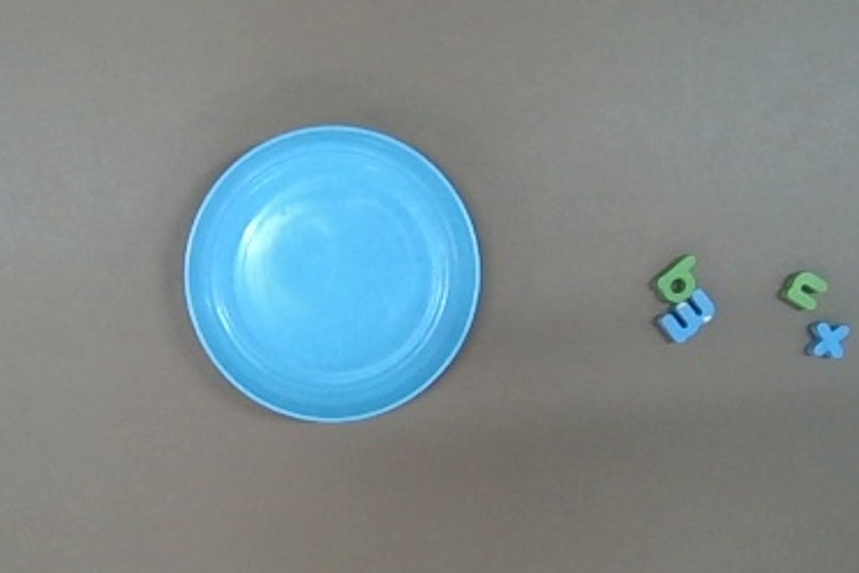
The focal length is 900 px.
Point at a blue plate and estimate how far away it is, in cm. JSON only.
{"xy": [331, 257], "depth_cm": 62.3}
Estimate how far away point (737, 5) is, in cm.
62.0
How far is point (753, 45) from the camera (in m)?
0.623
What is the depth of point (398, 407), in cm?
64.3
